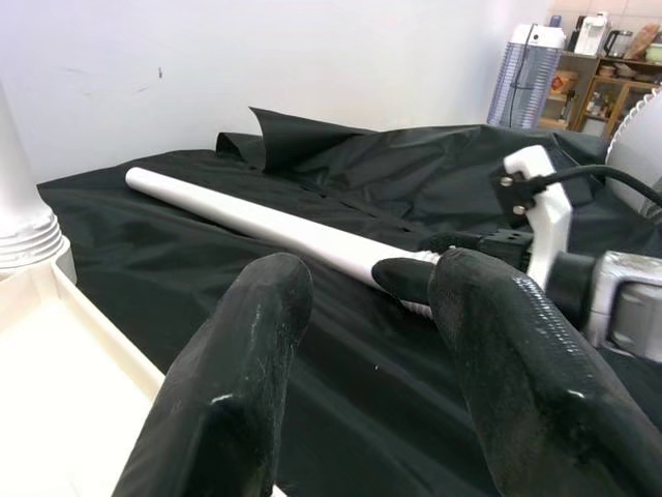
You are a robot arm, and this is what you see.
Q1. How far does the point at (621, 211) lie from the point of view of this shot (mm)? No need to be exact. Just the number.
A1. 527

Q2. Length of the straight line joining the point at (541, 201) and the point at (77, 63) (mm)? No need to be exact. Just the number.
A2. 548

Q3. What's the depth of the point at (488, 312) in this frame (mm)? No need to be exact. Just the number.
A3. 71

Q4. I'd like to know which is nearer the camera: the point at (77, 63) or the point at (191, 312).
A4. point at (191, 312)

Q5. is the point at (541, 201) closer than 100 mm to the camera
A5. no

Q6. depth check: the point at (289, 260) vs the point at (198, 234), which is farther
A6. point at (198, 234)

Q7. Quick check: how far is the point at (289, 260) from the point at (198, 234) (mm)? No need to be exact. Just the number.
A7. 340

